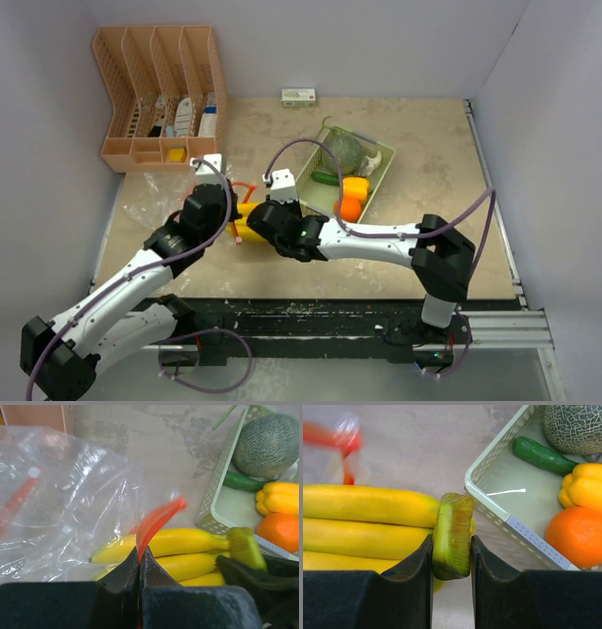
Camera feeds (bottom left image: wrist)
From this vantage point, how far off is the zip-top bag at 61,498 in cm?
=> 30.6 centimetres.
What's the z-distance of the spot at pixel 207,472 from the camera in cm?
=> 39.1 centimetres.
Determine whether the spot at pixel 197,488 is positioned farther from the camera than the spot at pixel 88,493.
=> Yes.
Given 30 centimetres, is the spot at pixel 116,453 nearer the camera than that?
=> No.
